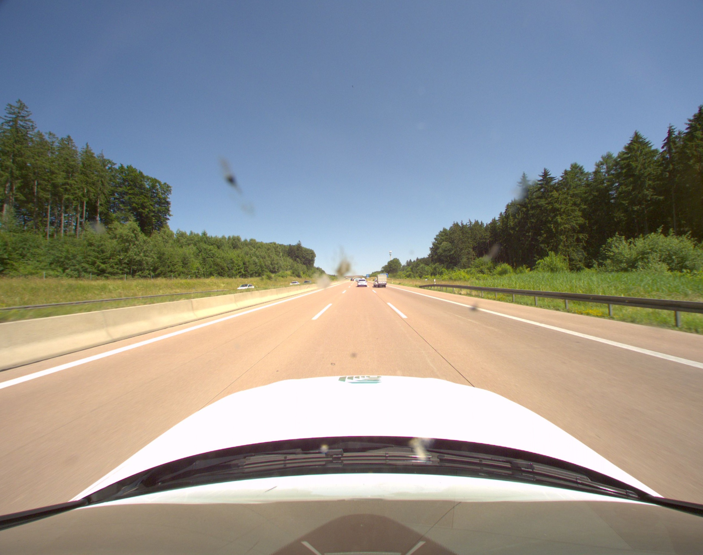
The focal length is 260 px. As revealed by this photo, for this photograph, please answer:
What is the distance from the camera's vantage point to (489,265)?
74.0m

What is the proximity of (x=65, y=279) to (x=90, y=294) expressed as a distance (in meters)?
9.82

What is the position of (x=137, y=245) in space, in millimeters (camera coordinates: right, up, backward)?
(-37474, 5145, -44983)

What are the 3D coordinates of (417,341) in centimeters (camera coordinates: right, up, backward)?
(143, -151, -613)

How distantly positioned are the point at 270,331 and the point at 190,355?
7.91 ft

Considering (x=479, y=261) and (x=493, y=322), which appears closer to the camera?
(x=493, y=322)

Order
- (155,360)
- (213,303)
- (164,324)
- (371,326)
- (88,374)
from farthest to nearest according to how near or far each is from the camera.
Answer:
1. (213,303)
2. (164,324)
3. (371,326)
4. (155,360)
5. (88,374)

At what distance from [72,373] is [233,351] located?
245cm

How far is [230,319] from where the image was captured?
1004 cm

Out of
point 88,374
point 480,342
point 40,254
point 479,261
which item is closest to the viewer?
point 88,374

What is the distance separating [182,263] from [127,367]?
6593 centimetres

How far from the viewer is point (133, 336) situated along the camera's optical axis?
7213 millimetres

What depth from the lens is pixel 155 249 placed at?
48377 millimetres

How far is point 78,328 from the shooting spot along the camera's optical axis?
20.0 ft

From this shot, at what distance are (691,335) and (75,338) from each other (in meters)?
14.5

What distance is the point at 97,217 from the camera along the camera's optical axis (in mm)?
73273

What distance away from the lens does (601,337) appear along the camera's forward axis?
6221 millimetres

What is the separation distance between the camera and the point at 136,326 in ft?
25.0

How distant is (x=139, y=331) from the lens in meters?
7.59

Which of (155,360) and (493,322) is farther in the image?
(493,322)

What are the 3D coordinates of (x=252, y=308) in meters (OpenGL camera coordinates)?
(-5.46, -1.69, -13.78)

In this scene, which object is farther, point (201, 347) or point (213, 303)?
point (213, 303)

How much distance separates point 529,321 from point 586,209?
2865 inches
